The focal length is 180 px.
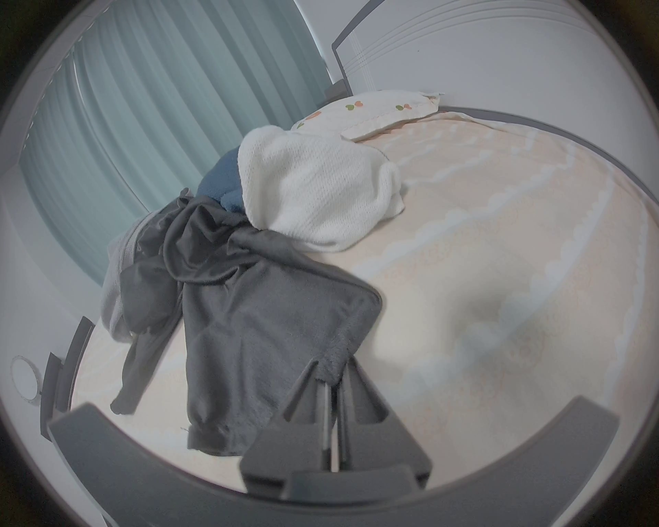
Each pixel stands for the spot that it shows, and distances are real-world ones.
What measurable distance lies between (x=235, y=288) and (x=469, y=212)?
198 mm

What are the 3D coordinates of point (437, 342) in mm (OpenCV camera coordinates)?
(53, 38, 74)

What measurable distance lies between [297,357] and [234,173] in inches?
7.52

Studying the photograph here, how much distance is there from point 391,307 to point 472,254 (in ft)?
0.214

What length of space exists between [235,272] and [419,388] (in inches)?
6.06

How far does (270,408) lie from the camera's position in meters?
0.072

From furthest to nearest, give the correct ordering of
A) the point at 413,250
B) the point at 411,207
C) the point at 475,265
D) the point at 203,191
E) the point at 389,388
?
the point at 203,191 → the point at 411,207 → the point at 413,250 → the point at 475,265 → the point at 389,388

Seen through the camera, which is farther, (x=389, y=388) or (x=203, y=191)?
(x=203, y=191)

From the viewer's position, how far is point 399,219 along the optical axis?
142 mm

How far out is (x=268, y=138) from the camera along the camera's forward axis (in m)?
0.104

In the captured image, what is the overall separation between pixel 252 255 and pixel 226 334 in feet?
0.231

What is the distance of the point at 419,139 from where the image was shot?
26.4 cm

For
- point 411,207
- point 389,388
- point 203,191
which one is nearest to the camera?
point 389,388

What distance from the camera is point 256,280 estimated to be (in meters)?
0.134

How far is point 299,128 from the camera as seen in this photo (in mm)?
394

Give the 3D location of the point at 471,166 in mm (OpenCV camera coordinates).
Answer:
(169, -116, 158)

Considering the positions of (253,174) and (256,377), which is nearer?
(256,377)

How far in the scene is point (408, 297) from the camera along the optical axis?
9.6 centimetres

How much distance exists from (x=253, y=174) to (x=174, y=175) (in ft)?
4.902

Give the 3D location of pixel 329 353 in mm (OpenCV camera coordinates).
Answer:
(0, 42, 79)

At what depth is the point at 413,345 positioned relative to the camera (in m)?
0.078

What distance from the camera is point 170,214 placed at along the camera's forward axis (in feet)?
0.699

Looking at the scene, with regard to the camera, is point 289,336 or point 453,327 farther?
point 289,336
